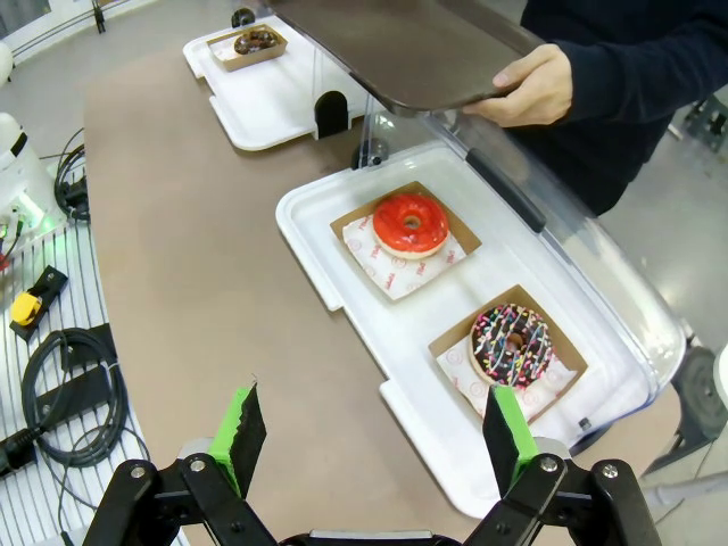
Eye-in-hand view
Compare the depth of the surface at 702,213 and the surface at 605,110; which is closer to the camera?
surface at 605,110
distance camera the surface at 645,457
I need it in cm.
39.0
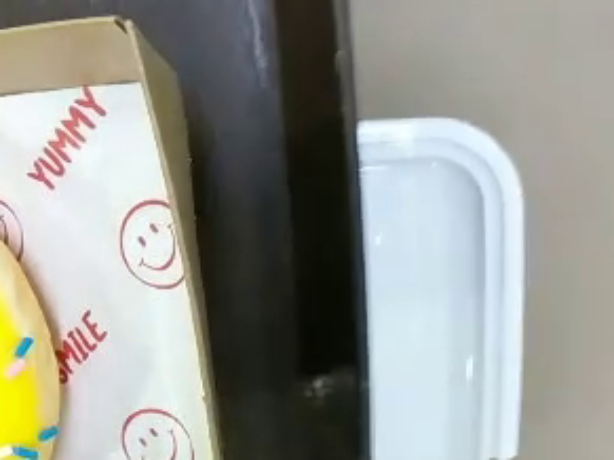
distance camera the surface at 385,142
I need it in cm.
36.6
